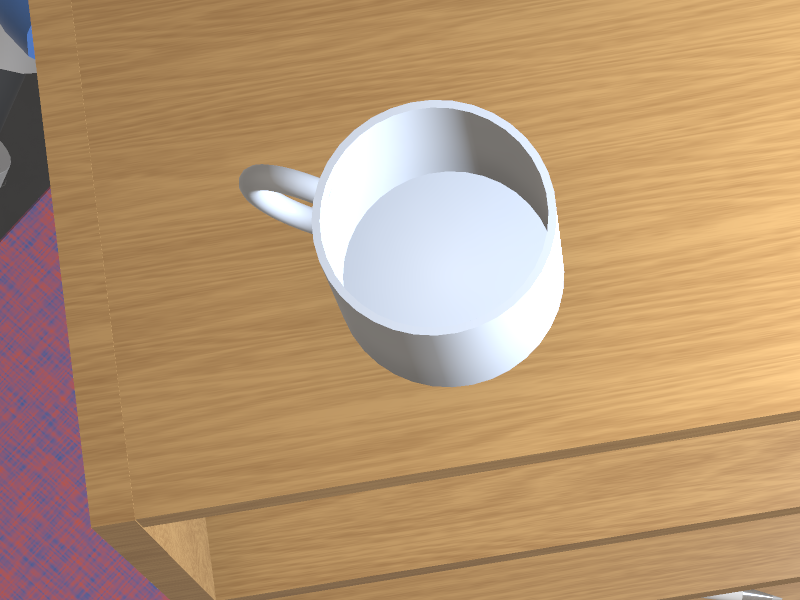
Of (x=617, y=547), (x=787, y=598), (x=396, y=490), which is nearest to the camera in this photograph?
(x=396, y=490)

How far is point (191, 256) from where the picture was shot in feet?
3.659

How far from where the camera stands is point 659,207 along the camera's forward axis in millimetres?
1103

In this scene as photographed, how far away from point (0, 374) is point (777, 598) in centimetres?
50.6

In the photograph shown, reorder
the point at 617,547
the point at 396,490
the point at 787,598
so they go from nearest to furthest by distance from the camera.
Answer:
the point at 396,490, the point at 617,547, the point at 787,598

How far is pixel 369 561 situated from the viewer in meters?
1.286

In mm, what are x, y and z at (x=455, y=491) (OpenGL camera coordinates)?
(26, -88, -1291)

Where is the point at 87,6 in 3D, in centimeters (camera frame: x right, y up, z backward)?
(-12.8, 12.0, -114.7)

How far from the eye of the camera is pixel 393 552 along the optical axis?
1.286 m

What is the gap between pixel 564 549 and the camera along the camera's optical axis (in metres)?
1.292

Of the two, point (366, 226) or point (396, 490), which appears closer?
point (366, 226)

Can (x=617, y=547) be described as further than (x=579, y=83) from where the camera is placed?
Yes

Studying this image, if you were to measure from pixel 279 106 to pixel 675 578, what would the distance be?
45.9cm

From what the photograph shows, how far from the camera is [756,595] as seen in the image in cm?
167.0

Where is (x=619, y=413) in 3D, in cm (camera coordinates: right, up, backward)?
(8.5, -4.4, -108.3)

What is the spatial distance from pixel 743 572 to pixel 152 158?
49.0cm

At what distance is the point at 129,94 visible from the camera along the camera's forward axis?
1135mm

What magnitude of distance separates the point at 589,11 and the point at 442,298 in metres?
0.133

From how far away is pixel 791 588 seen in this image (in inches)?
66.04

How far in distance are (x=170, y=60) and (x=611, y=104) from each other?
0.589 feet

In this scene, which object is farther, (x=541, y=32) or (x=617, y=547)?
(x=617, y=547)

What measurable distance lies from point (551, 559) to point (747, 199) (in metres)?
0.429

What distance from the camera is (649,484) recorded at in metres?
1.284
